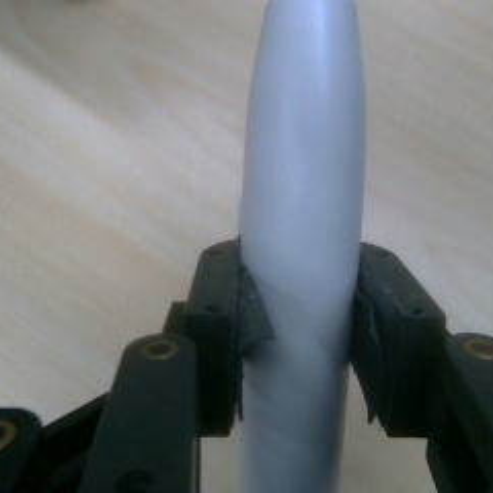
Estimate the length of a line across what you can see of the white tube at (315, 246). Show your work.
Physical size: about 2.3 cm
Edge pixels: (241, 244), (358, 248)
Size in pixels = sqrt((358 - 241)^2 + (248 - 244)^2) = 117 px
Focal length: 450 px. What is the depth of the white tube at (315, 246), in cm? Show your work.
Distance from the camera = focal length * physical size / size in pixels = 450 * 2.3 / 117 = 8.8 cm
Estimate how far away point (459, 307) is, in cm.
17.7
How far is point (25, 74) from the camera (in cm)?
19.3
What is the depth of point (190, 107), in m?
0.190
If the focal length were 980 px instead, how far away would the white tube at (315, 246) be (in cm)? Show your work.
Distance from the camera = focal length * physical size / size in pixels = 980 * 2.3 / 117 = 19.3 cm
